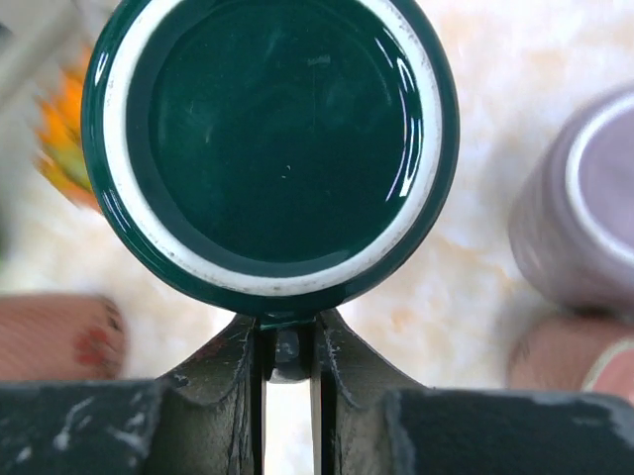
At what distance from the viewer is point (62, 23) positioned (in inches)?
15.25

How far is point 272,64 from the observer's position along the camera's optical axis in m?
0.096

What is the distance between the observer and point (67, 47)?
39.2 cm

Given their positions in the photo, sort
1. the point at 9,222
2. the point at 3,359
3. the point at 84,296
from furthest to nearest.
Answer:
the point at 9,222
the point at 84,296
the point at 3,359

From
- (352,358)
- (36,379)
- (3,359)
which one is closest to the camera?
(352,358)

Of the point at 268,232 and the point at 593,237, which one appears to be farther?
the point at 593,237

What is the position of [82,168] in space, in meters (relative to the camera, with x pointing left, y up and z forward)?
(0.128, 0.037, 0.228)

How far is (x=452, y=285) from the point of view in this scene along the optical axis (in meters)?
0.247

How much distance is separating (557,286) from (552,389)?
56 mm

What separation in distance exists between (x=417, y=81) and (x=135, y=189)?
0.212 feet

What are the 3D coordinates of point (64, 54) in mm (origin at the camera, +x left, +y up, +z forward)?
(236, 171, 391)

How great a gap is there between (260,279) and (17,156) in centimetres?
39.8

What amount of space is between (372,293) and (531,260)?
8.9cm

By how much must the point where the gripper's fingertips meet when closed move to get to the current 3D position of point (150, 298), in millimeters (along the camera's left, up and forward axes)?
(112, -23, 156)

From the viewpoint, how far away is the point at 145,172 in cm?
8.9

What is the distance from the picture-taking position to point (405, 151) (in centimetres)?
9.8

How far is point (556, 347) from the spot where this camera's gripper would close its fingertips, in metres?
0.112

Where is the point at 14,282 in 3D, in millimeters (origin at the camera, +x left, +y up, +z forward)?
(254, -38, 348)

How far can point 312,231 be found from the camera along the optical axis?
97 millimetres

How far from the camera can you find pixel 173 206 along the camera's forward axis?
0.091 metres

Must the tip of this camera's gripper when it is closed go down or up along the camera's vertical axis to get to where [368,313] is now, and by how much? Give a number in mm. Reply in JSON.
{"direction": "down", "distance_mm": 24}

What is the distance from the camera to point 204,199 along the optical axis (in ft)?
0.308

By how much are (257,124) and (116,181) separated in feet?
0.107

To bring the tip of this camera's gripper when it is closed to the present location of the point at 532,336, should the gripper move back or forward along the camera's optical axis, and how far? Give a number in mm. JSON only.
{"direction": "forward", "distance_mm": 55}

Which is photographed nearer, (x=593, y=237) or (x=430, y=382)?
(x=593, y=237)

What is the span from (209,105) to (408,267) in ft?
0.613
